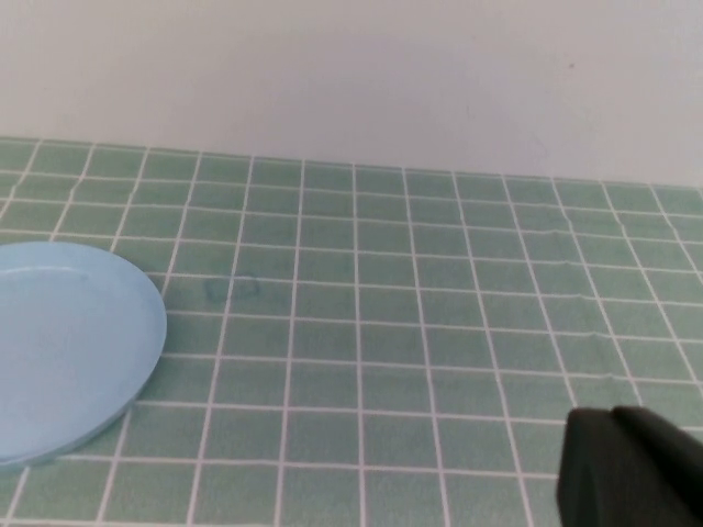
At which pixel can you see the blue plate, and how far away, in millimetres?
(66,346), 446 millimetres
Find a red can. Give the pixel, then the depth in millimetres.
Red can not found
